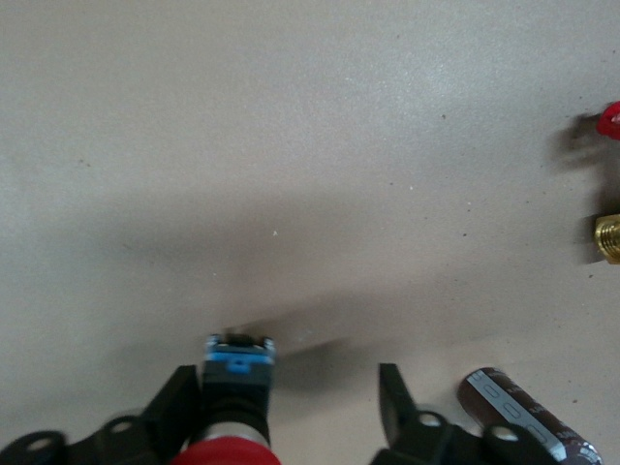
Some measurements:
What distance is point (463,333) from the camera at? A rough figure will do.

0.19 metres, roughly.

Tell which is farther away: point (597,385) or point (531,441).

Point (597,385) sits farther back.

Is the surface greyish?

Yes, it is greyish.

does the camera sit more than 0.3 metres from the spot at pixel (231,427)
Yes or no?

No.

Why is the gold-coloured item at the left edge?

It's at the right edge, not the left.

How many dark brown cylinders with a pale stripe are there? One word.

One

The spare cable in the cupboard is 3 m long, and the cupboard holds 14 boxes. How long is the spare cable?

The spare cable is 3 m long.

